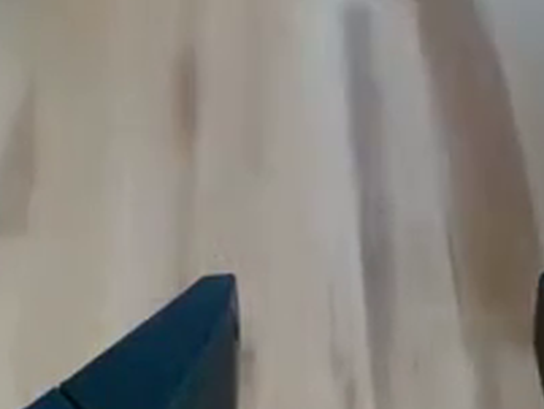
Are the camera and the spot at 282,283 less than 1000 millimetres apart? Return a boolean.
True
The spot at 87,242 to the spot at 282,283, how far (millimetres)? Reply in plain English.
The distance of the spot at 87,242 from the spot at 282,283 is about 114 millimetres.
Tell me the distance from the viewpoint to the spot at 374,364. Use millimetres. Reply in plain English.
The range from the camera to the spot at 374,364 is 415 millimetres.
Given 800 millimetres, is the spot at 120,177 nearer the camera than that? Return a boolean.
True
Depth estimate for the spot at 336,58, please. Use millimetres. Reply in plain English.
The estimated depth of the spot at 336,58 from the camera is 510 millimetres.
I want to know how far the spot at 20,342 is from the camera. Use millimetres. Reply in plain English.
The scene depth at the spot at 20,342 is 463 millimetres.
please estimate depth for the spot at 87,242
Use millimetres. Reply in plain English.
The estimated depth of the spot at 87,242 from the camera is 485 millimetres.
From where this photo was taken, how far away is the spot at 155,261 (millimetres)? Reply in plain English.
In camera coordinates, the spot at 155,261 has a depth of 469 millimetres.
